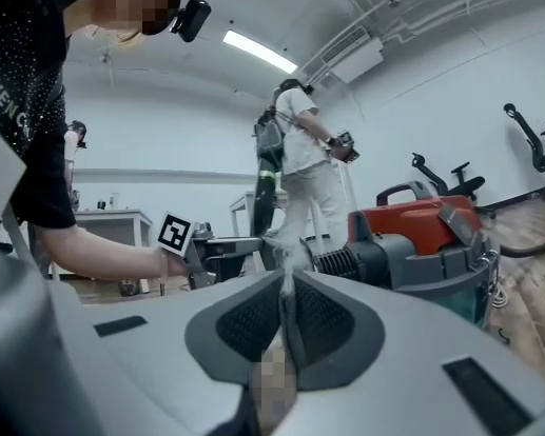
Report the depth value at pixel (180,192).
[a] 2.47 meters [b] 1.66 meters
=> a
Report the depth value at pixel (308,80).
[a] 2.54 meters [b] 1.78 meters [c] 1.24 meters
=> a
Report the depth value at pixel (331,106).
[a] 1.55 meters [b] 2.90 meters [c] 0.44 meters [d] 0.83 meters
=> b
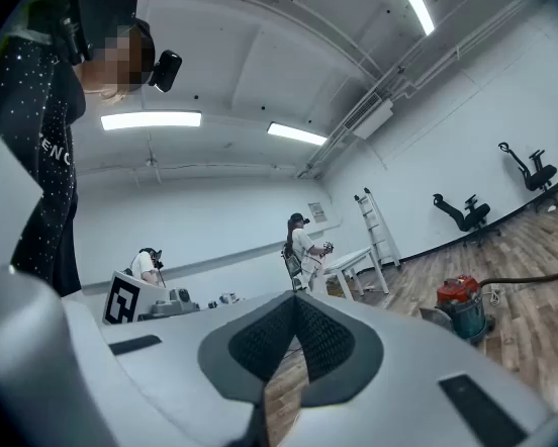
Report the depth value at pixel (357,121).
[a] 4.28 meters [b] 2.47 meters
=> b
Report the depth value at pixel (352,117).
[a] 2.47 meters [b] 4.94 meters
=> a
Report the depth value at pixel (163,272).
[a] 0.63 meters [b] 1.19 meters [c] 2.21 meters
=> c
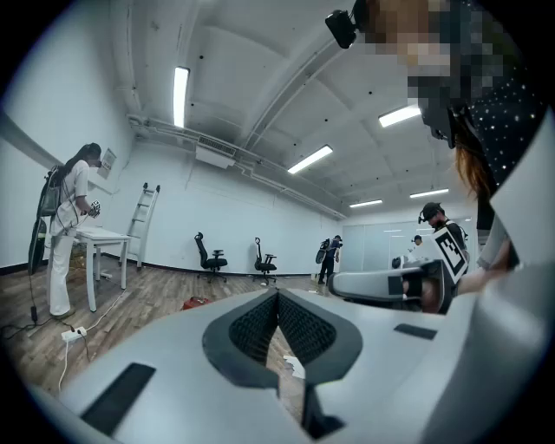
Report the depth value at pixel (372,222).
[a] 10.17 meters [b] 2.51 meters [c] 5.05 meters [d] 20.45 meters
=> c
Report the depth value at pixel (347,163).
[a] 3.72 meters [b] 7.64 meters [c] 1.82 meters [d] 0.89 meters
=> a
Report the depth value at pixel (372,189).
[a] 4.62 meters [b] 9.81 meters [c] 2.18 meters
=> a
